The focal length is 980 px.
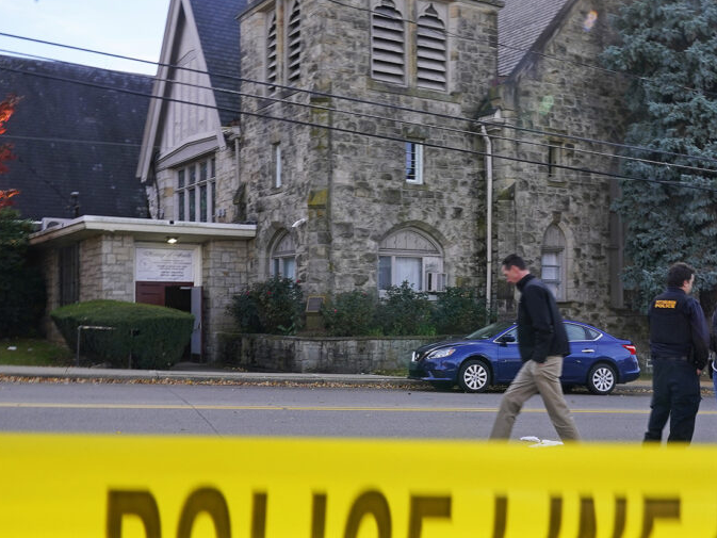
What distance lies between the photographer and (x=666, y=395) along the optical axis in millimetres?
8871

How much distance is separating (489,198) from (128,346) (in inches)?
379

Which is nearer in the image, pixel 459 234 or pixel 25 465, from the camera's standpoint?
pixel 25 465

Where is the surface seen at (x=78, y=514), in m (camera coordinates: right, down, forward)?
(-0.84, 0.74, 3.08)

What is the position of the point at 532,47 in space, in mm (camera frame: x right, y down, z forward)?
(4683, -5972, 26284)

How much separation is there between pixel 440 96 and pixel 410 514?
22427 mm

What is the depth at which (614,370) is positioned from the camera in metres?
19.3

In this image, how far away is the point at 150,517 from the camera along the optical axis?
3090 mm

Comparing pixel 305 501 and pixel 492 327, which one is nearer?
pixel 305 501

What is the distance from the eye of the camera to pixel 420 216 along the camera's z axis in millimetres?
24388

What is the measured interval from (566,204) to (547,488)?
24.1m

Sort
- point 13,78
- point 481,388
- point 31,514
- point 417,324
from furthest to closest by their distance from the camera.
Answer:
point 13,78 > point 417,324 > point 481,388 > point 31,514

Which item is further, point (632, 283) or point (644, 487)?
point (632, 283)

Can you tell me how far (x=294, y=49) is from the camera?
81.7ft

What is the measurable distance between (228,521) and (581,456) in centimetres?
118

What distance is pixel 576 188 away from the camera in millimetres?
26740

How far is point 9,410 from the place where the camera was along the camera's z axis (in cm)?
1261

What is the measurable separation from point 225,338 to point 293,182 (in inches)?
172

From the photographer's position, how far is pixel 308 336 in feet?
73.2

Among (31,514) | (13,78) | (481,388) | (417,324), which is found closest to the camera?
(31,514)

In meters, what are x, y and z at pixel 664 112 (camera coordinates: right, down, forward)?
(7.96, -4.09, 25.07)

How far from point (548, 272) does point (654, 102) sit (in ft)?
17.4

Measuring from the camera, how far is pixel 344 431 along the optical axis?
1154cm
